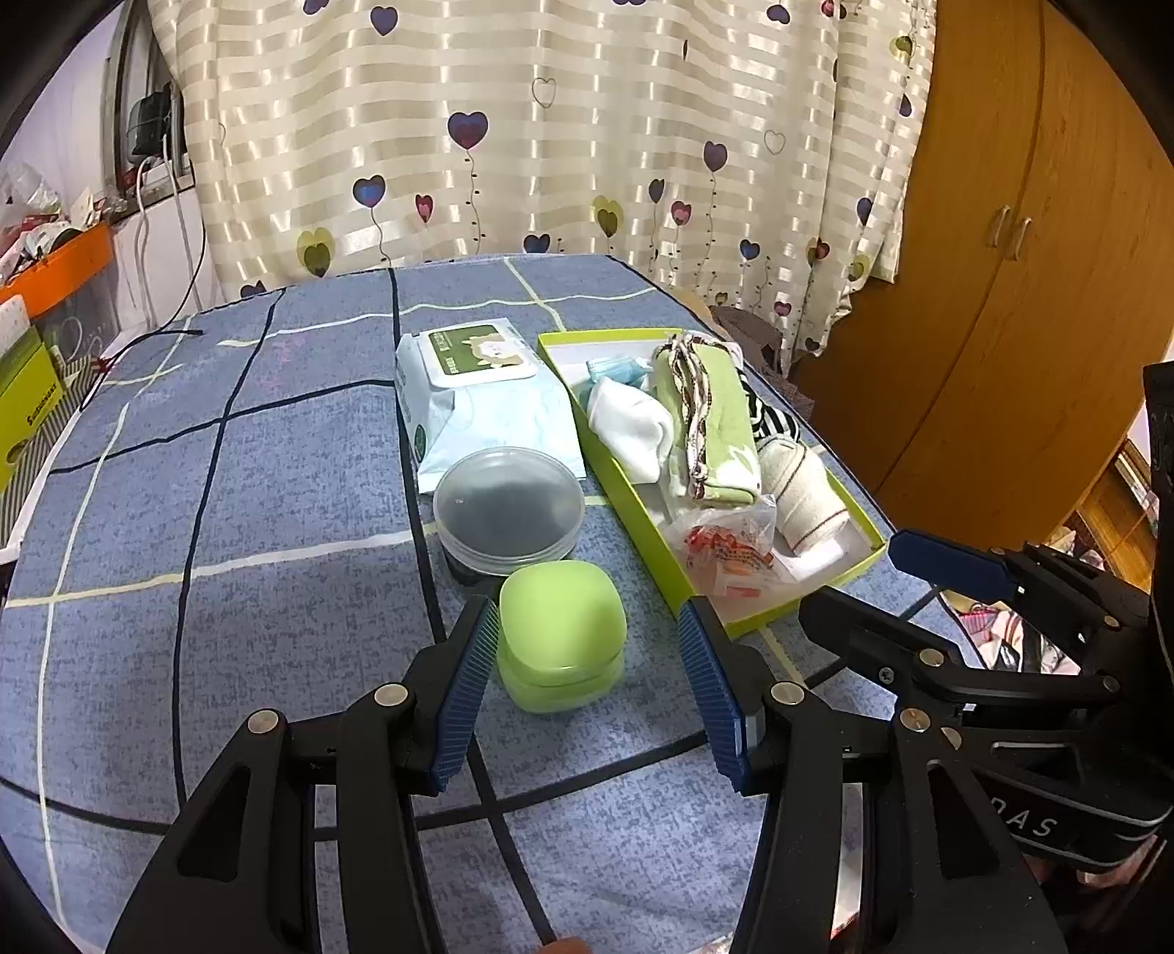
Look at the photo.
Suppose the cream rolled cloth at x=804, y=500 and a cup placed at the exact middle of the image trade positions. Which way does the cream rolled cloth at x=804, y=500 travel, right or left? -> Left
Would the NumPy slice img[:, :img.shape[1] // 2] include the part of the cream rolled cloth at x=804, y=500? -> No
